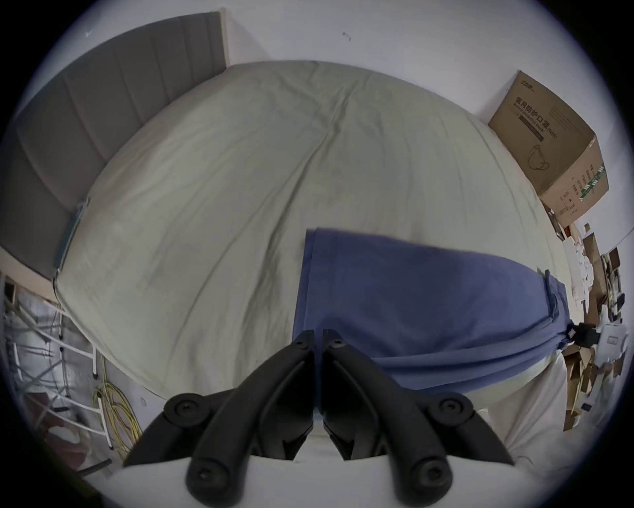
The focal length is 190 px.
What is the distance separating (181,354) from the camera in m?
0.124

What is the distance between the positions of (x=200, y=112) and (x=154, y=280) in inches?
15.54

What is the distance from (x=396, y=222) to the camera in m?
0.202

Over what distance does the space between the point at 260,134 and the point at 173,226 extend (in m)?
0.192

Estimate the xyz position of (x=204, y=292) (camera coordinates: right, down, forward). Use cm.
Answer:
(-10.2, 3.4, 15.0)

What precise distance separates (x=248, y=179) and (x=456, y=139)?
1.719ft

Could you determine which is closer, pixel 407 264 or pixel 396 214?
pixel 407 264

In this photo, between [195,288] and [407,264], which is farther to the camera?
[407,264]

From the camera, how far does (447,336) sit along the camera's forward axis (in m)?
0.146

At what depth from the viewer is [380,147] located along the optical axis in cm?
26.2

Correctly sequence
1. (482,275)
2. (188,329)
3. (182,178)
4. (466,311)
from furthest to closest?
(182,178)
(482,275)
(466,311)
(188,329)

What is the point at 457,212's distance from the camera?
22.5cm

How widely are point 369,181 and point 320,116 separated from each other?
186 millimetres

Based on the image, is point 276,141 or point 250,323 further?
point 276,141

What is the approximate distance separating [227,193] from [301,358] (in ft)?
0.642

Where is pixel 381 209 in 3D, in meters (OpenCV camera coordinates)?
(0.075, -0.053, 0.207)

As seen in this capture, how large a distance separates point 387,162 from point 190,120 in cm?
41.3

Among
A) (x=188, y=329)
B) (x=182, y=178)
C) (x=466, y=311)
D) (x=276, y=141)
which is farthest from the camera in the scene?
(x=276, y=141)

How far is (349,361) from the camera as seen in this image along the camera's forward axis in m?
0.072

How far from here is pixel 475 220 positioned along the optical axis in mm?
226

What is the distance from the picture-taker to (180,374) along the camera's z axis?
0.116m

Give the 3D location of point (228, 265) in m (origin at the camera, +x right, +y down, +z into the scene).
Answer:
(-0.082, 0.009, 0.163)

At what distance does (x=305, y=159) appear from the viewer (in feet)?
0.754
